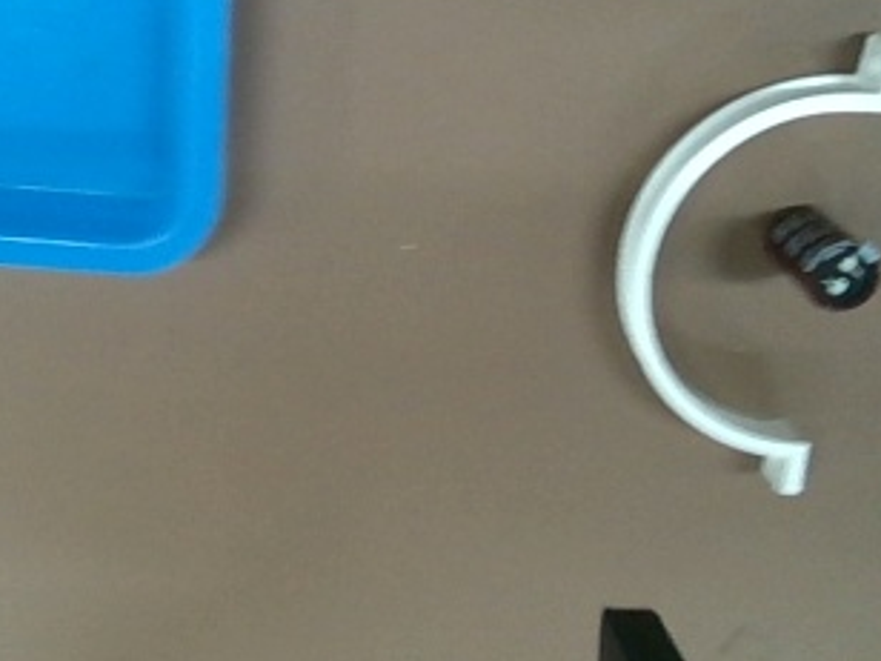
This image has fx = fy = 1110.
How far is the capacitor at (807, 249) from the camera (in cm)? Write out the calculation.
True span ≈ 4.9 cm
Edge pixels: (769, 226), (873, 291)
Span in the image = √((873 - 769)² + (291 - 226)²) = 123 px
Distance from the camera = focal length · true span / span in the image = 1110 · 4.9 / 123 = 44.2 cm
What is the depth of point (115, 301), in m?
0.48
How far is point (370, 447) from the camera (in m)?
0.51
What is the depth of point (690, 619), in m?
0.54
